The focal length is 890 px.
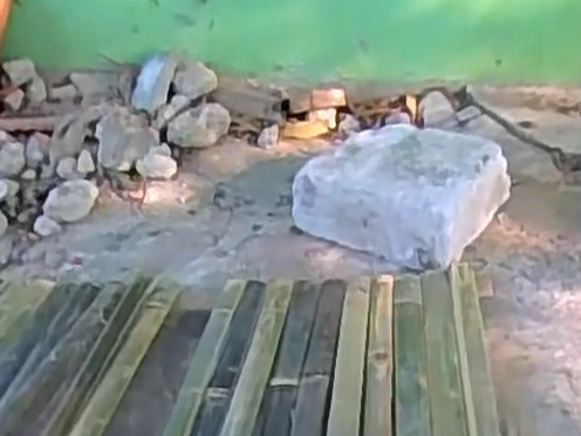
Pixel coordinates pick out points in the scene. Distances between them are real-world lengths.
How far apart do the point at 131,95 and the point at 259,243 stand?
50.4 cm

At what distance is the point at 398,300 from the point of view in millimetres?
1023

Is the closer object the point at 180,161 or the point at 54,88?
the point at 180,161

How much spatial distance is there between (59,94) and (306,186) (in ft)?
2.319

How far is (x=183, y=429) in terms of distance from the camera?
0.864 meters

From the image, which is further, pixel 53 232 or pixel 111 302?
pixel 53 232

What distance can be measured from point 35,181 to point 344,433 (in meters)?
0.768

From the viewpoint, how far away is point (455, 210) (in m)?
1.060

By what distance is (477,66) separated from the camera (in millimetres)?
1485

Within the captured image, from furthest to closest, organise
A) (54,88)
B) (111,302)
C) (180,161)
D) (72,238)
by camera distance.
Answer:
(54,88) > (180,161) > (72,238) > (111,302)

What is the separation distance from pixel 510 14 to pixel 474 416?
0.770m

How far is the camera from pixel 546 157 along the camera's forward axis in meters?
1.307

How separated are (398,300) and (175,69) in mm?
737

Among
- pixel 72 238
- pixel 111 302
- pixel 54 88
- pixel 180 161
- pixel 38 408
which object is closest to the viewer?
pixel 38 408

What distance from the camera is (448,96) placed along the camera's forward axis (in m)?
1.496

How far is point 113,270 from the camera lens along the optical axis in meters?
1.244

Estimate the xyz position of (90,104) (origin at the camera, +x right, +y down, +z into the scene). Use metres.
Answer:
(-0.349, -0.198, 1.578)

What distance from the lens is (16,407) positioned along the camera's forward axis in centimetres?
89.6

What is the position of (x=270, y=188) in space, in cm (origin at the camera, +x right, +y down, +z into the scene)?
(-3.0, -4.5, 134.0)

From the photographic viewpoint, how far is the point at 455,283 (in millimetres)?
1038

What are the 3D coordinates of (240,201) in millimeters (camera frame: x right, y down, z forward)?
(-73, -25, 1315)

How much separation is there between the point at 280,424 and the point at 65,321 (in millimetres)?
342

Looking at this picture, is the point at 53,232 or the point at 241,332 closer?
the point at 241,332
